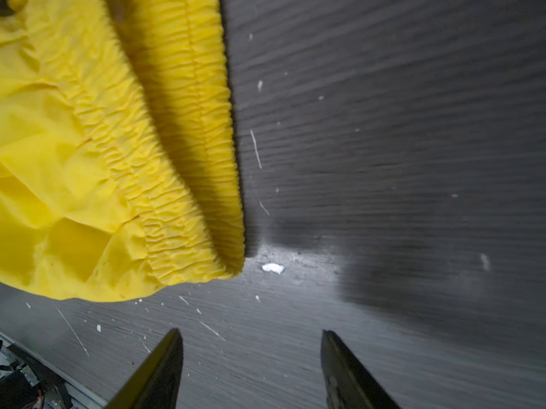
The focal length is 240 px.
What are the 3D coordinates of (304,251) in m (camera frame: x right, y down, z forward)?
(0.014, 0.021, 0.113)

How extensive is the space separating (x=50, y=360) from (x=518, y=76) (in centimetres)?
55.3

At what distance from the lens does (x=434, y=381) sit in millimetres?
106

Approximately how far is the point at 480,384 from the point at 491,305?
1.33 inches

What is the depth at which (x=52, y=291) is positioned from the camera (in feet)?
0.516

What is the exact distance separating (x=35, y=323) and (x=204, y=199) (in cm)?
41.2

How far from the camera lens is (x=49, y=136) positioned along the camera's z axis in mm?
123

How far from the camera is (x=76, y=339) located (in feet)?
0.869

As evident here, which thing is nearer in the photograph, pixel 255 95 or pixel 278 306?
pixel 255 95

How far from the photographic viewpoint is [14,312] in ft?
1.139

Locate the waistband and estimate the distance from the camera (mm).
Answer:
(184, 158), 110 mm

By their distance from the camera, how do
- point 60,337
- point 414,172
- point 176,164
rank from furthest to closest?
point 60,337
point 176,164
point 414,172

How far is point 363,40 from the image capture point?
8.3 centimetres

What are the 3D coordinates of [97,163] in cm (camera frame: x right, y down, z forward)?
(-9.4, -2.0, 11.9)

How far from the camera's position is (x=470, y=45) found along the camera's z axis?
7.4 centimetres

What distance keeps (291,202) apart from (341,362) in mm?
59

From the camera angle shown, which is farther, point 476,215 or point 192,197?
point 192,197

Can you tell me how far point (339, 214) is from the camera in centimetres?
10.2
